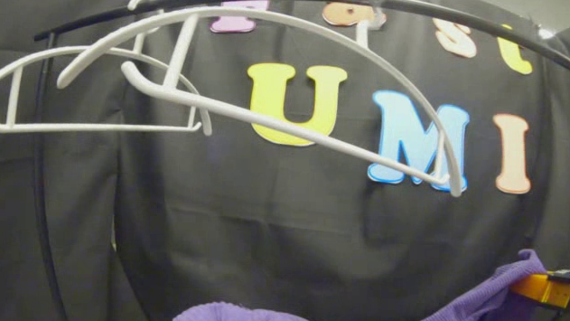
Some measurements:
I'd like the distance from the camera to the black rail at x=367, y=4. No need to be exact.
25 cm.
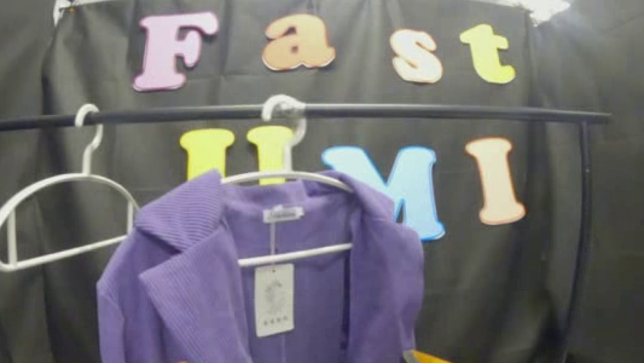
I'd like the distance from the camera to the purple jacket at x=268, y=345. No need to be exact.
43 cm.
